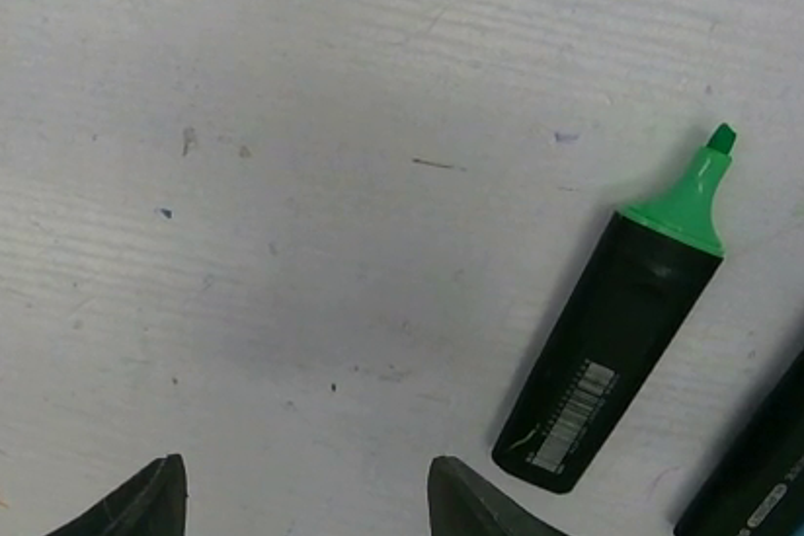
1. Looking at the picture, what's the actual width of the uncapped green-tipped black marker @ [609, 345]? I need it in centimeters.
Around 2.6cm
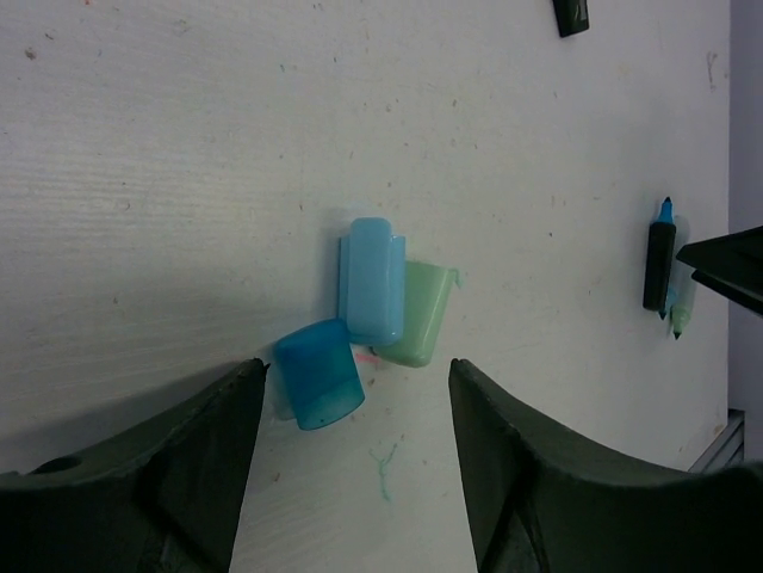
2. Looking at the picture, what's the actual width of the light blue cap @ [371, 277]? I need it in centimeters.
Around 2.3cm
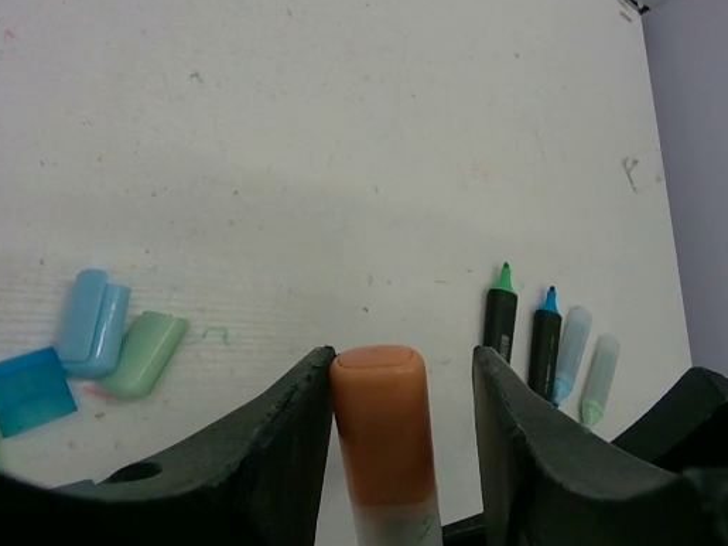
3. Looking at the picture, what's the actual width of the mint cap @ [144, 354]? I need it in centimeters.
Around 2.1cm
